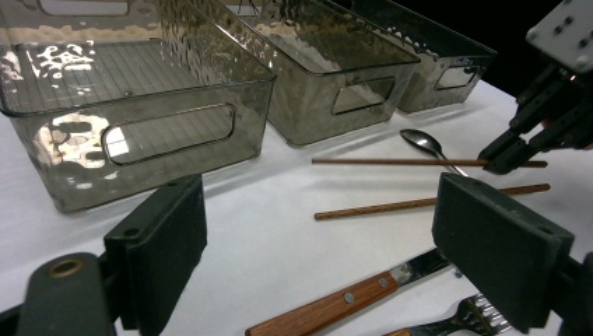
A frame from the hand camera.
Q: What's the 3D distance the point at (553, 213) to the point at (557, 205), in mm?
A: approx 20 mm
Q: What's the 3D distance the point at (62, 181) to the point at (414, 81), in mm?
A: approx 349 mm
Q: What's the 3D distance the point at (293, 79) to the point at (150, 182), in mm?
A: approx 137 mm
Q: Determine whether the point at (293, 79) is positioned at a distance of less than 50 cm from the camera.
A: Yes
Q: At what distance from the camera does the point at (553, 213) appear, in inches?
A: Roughly 11.7 in.
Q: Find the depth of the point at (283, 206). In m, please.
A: Around 0.233 m.
